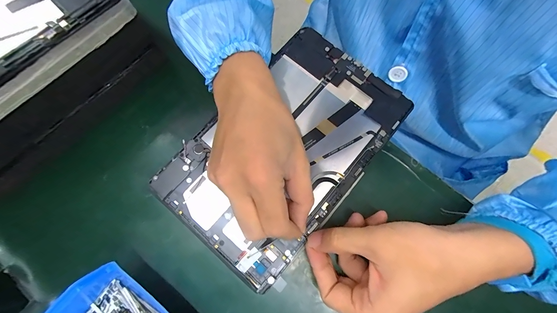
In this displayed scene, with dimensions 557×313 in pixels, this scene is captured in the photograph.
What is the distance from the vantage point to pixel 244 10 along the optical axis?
21.5 centimetres

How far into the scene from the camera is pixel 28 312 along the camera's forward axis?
0.230 m

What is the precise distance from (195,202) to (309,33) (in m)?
0.218

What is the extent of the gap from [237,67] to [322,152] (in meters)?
0.113

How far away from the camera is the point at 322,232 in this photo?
22.1 centimetres

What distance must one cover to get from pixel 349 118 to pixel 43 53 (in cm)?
26.9

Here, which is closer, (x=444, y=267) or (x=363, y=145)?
(x=444, y=267)

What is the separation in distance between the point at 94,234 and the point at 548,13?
42.7 cm

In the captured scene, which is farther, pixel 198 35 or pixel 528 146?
pixel 528 146

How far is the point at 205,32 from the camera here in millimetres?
214

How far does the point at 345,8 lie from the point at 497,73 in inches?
6.32

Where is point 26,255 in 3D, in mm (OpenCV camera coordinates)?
(-250, 98, 248)

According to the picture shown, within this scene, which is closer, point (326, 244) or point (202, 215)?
point (326, 244)

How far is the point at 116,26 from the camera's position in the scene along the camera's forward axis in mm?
224

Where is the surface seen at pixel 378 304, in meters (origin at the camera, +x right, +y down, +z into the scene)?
(0.072, 0.106, 0.180)

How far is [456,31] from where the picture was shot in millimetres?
212

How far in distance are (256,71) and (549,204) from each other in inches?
10.41

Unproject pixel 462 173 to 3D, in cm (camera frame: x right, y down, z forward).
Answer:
(29.8, 2.7, 40.6)

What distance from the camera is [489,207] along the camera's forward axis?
8.70 inches

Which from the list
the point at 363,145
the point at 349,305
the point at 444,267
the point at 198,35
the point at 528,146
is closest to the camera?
the point at 444,267

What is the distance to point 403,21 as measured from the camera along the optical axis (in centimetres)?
24.7

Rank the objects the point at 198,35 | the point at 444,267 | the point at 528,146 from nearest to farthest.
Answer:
the point at 444,267
the point at 198,35
the point at 528,146

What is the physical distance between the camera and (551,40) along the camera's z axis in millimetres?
183
